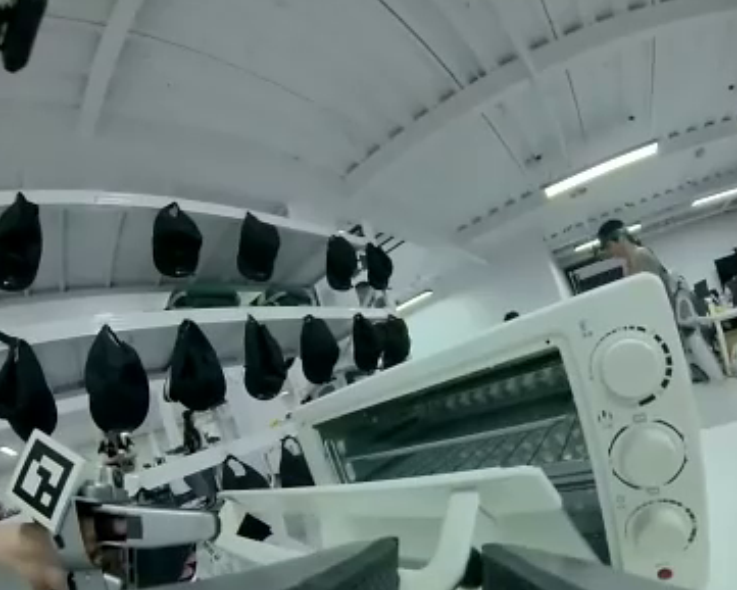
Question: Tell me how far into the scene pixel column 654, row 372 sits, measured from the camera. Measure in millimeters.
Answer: Close to 127mm.

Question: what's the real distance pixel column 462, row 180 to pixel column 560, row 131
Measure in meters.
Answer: My estimate is 1.069m.

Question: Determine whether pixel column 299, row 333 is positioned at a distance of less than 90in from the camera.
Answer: yes

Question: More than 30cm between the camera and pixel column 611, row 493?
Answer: no

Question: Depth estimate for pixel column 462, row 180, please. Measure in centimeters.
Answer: Around 317.7cm.

